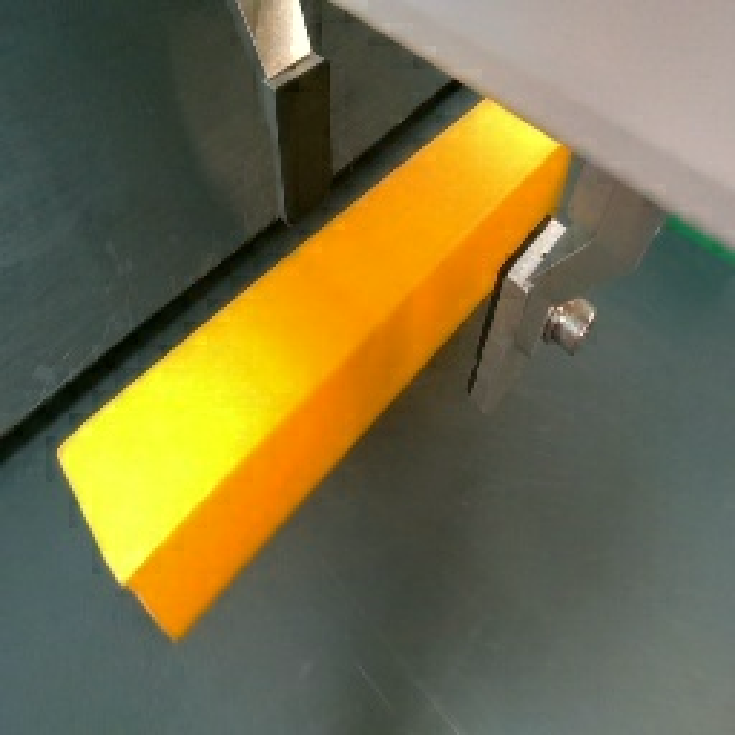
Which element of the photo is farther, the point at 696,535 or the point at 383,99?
the point at 383,99

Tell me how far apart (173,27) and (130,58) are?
2.0 cm

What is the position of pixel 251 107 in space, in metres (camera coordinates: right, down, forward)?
(-0.047, -0.085, 0.193)

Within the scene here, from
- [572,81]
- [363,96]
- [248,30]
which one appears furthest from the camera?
[363,96]

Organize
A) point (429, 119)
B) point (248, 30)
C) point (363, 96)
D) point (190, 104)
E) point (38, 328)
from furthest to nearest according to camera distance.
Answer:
point (429, 119) > point (363, 96) > point (190, 104) > point (38, 328) > point (248, 30)

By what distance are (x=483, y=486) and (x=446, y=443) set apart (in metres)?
0.016

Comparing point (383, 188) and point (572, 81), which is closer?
point (572, 81)

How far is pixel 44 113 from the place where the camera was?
154mm

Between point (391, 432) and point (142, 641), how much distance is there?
89 mm

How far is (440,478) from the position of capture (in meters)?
0.147

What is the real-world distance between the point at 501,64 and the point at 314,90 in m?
0.079

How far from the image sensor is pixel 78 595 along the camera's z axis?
0.432ft

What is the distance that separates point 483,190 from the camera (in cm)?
16.0

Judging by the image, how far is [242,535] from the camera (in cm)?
12.6

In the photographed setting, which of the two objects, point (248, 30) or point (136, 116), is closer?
point (248, 30)

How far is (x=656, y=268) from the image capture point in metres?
0.192

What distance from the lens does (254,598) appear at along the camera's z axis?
0.427ft

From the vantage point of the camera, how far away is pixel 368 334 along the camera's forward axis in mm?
130

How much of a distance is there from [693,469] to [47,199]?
0.229 m

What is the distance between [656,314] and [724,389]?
0.103 feet

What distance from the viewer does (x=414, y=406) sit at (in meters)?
0.161

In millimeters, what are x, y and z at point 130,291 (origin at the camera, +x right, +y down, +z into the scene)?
(-86, -23, 169)

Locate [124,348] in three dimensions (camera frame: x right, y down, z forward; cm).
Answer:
(-9.2, -0.6, 17.6)
